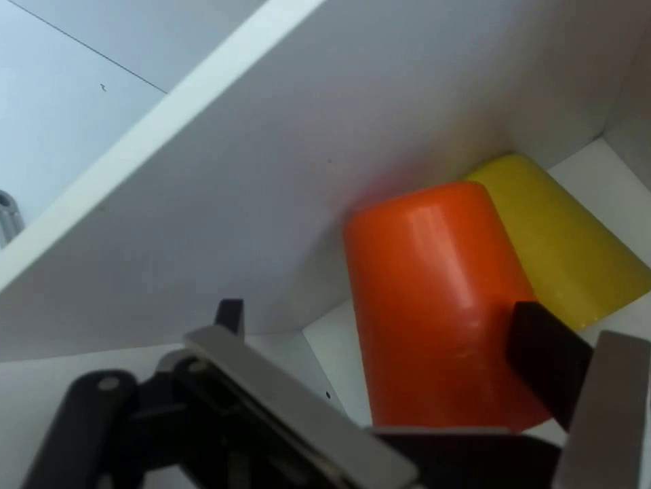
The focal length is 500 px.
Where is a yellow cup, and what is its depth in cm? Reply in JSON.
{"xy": [568, 244], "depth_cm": 20.8}
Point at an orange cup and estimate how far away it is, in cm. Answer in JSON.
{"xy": [438, 299], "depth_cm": 17.0}
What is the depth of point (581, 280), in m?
0.201
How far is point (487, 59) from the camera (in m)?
0.150
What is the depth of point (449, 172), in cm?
22.9
